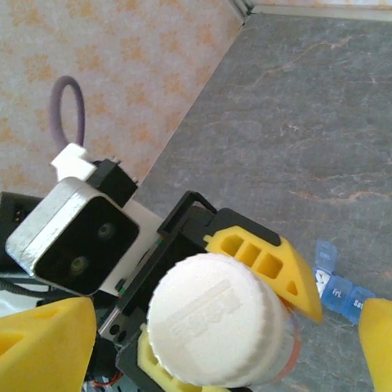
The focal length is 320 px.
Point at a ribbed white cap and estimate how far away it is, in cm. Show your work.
Position in the image: (216, 319)
Edges: (148, 312), (271, 327)
Span in pixels = sqrt((271 - 148)**2 + (327 - 312)**2) = 124 px
Real span ~ 4.2 cm
Depth = focal length * real span / span in pixels = 320 * 4.2 / 124 = 10.8 cm
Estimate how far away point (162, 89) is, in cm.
76.3
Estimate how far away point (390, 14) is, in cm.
51.7
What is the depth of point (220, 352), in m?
0.098
